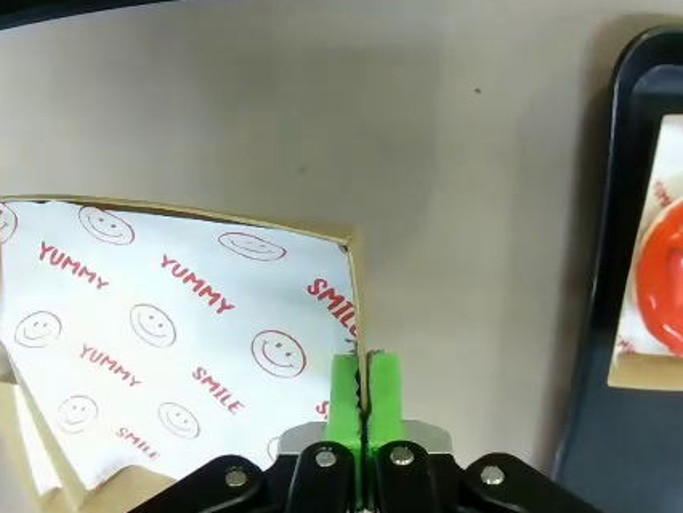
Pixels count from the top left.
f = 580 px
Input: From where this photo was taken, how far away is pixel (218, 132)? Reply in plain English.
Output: Looks like 11.7 in.
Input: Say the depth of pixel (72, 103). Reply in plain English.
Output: Approximately 11.8 in.
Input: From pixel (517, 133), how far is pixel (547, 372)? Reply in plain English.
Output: Looks like 5.7 in.
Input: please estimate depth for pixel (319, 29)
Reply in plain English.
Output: I'd estimate 10.5 in.
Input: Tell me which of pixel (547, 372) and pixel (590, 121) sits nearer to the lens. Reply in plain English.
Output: pixel (590, 121)
